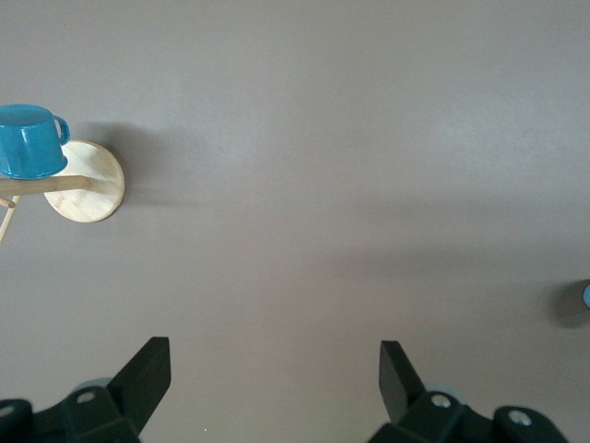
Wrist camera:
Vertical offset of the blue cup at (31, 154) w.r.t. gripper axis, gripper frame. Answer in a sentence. Move 4.9 in up.
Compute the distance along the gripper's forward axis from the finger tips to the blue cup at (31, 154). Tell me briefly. 10.6 in in the pointing direction.
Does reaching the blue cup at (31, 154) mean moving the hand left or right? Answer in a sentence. That's left.
